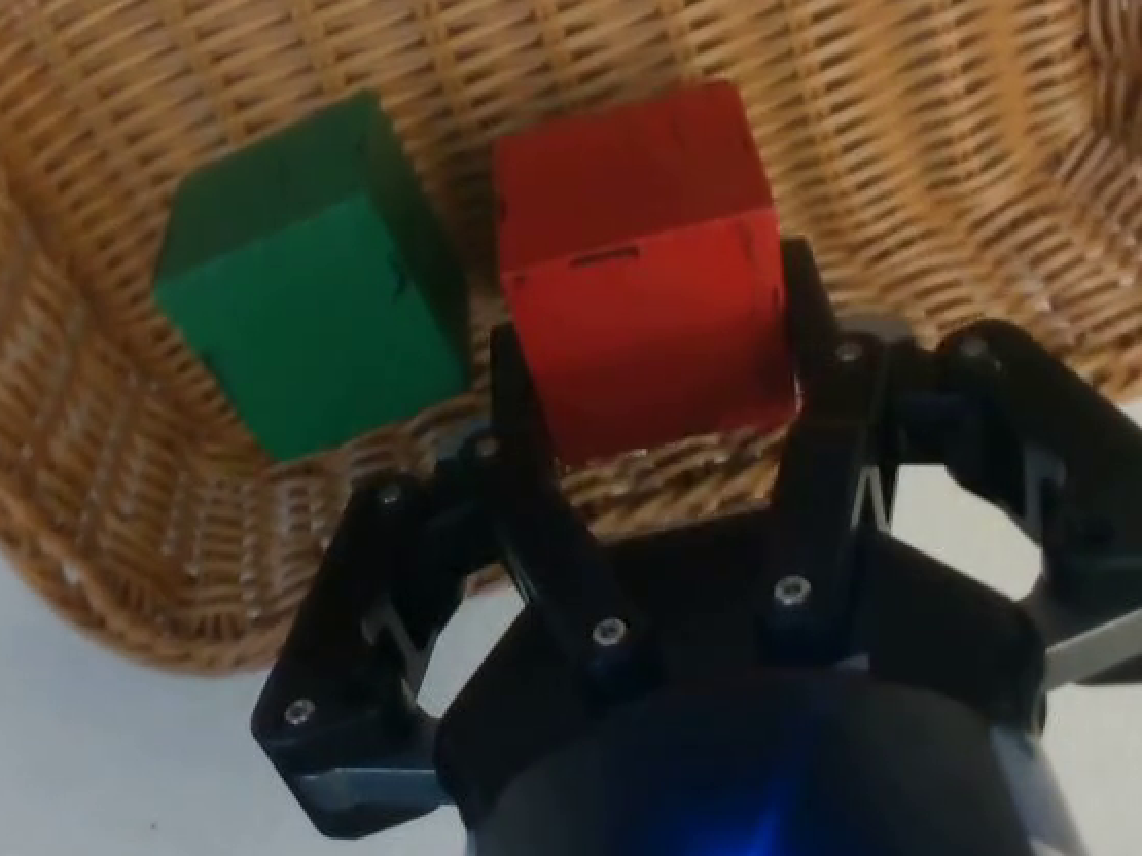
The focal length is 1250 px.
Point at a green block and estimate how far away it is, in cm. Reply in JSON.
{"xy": [309, 276], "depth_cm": 24.8}
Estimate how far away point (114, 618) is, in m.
0.30
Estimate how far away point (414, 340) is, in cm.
25.9
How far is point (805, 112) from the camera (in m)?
0.29
